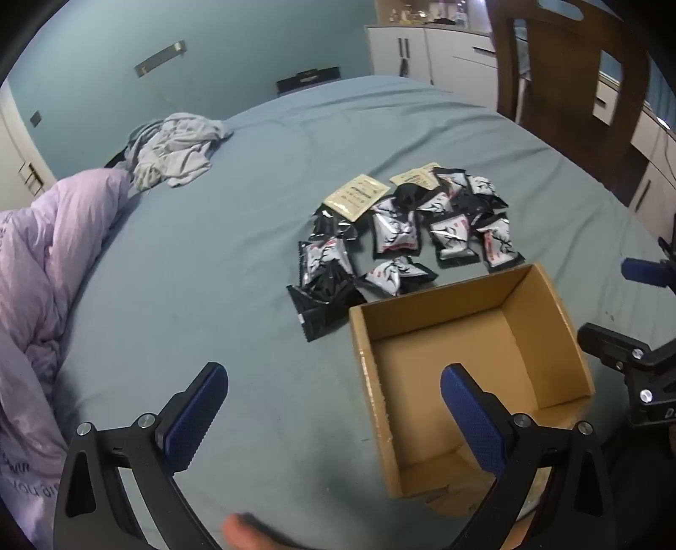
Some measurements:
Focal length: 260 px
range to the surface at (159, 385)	0.239 m
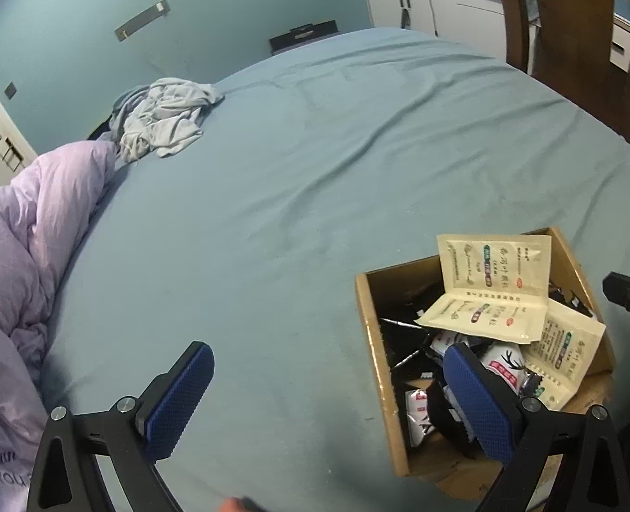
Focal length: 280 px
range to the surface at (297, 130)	0.431 m
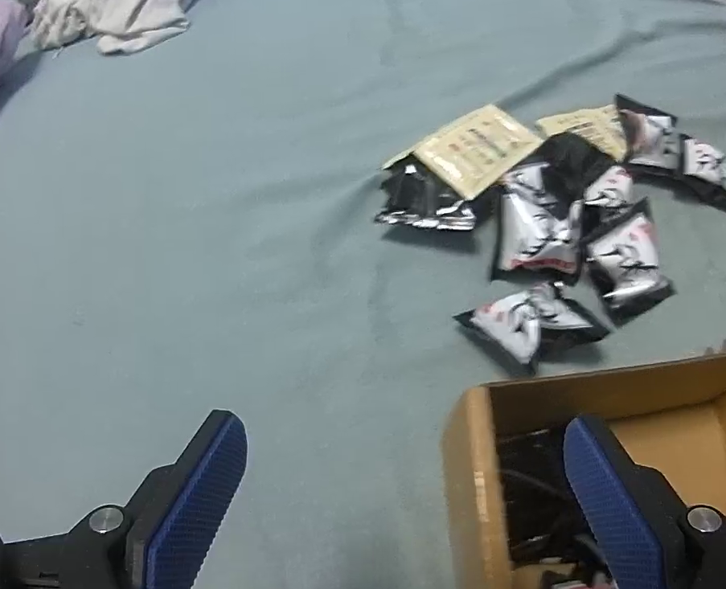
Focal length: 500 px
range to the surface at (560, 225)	0.258 m
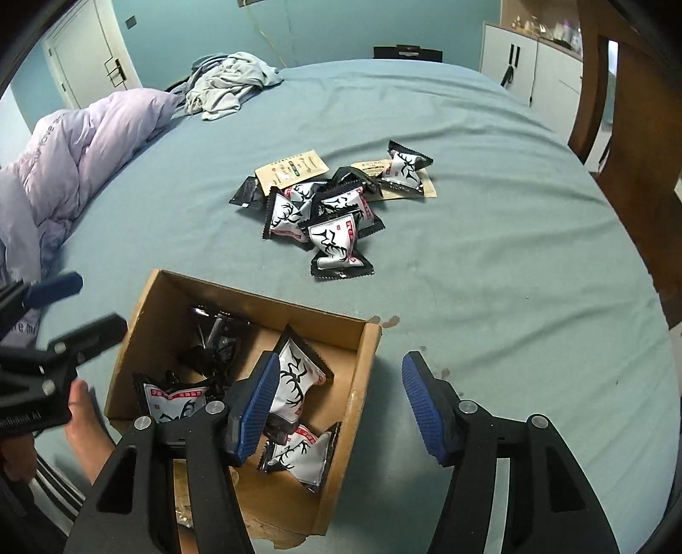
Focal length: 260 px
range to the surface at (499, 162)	0.300 m
